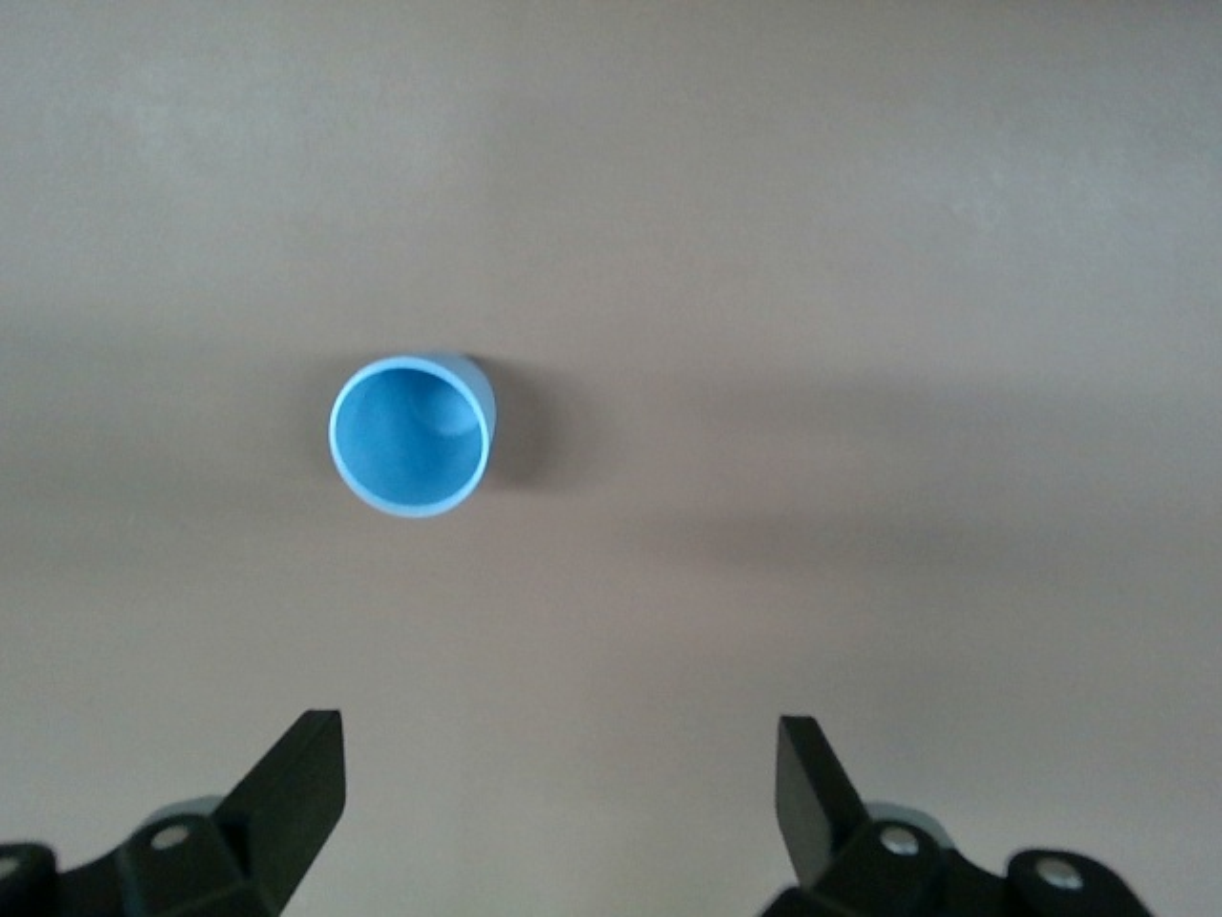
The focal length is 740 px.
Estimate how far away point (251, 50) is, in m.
0.406
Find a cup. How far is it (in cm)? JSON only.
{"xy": [413, 419], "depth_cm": 45.6}
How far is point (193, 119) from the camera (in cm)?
41.5
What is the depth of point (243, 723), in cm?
52.3
